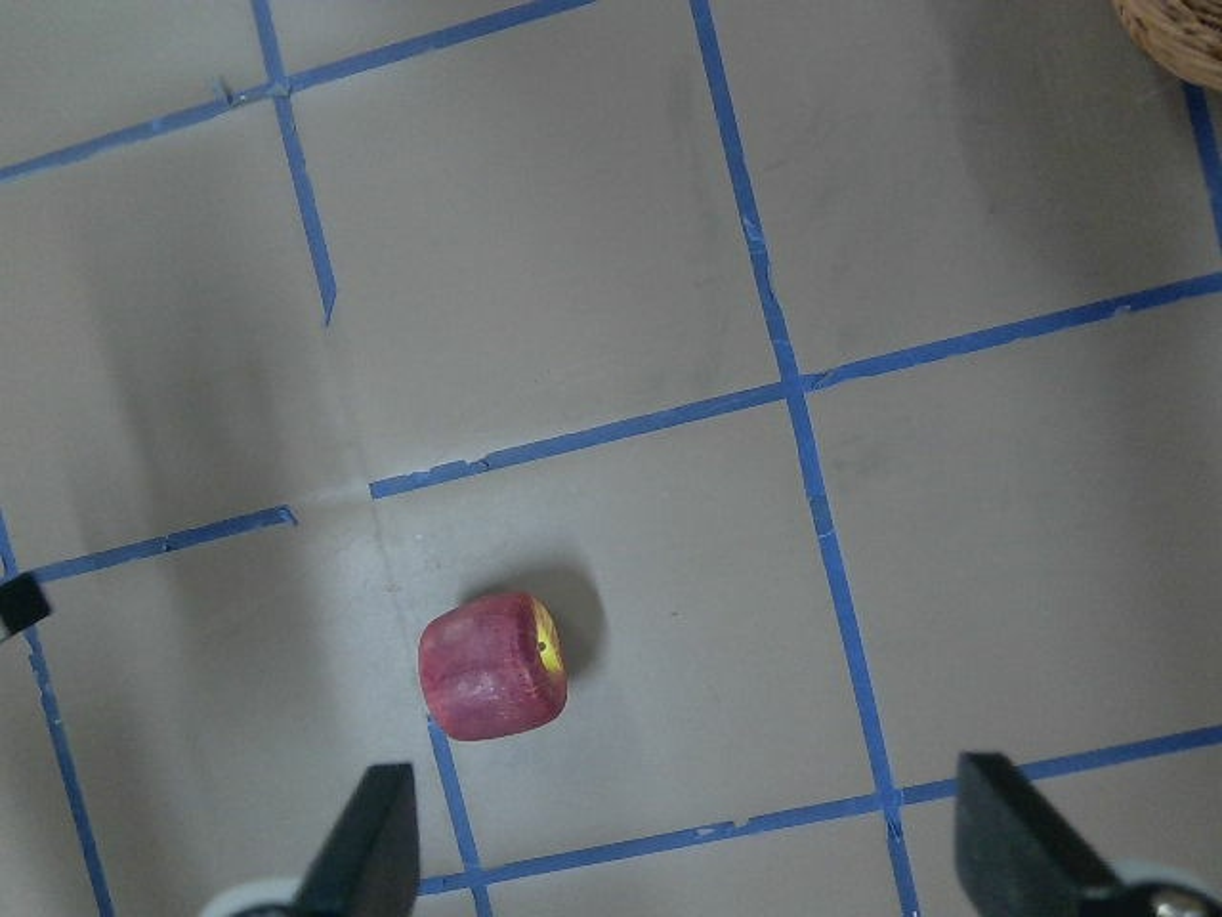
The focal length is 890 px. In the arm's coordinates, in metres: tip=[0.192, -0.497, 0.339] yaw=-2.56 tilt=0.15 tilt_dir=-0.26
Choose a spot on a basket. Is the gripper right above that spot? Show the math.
Basket: pixel (1177, 33)
Where the gripper would land: (702, 561)
Error right in the picture ≈ 0.218 m
Error up in the picture ≈ 0.243 m
Picture right, in the arm's axes = (cos(yaw), sin(yaw)) = (cos(-2.56), sin(-2.56)) = (-0.836, -0.549)
Picture up, in the arm's axes = (-sin(yaw), cos(yaw)) = (0.549, -0.836)
Move = error right × picture right + error up × picture up = 0.218 × (-0.836, -0.549) + 0.243 × (0.549, -0.836) = (-0.049, -0.323) m
Target = tip + move = (0.192, -0.497) + (-0.049, -0.323) = (0.143, -0.820) m
Length of the move = √((-0.049)² + (-0.323)²) = 0.327 m
Lined up (within 0.02 m)? 0.327 ≥ 0.02, so no
